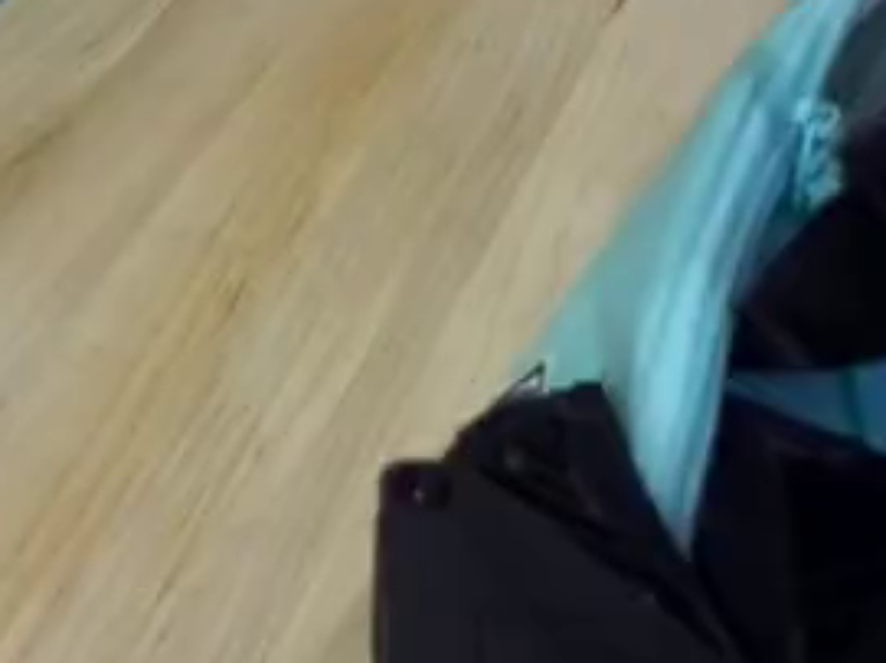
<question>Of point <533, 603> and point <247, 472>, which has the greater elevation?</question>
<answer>It's point <533, 603>.</answer>
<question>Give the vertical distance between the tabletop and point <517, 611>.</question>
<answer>It's 5.5 in up.</answer>
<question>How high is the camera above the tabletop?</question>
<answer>The camera is at 9.7 in.</answer>
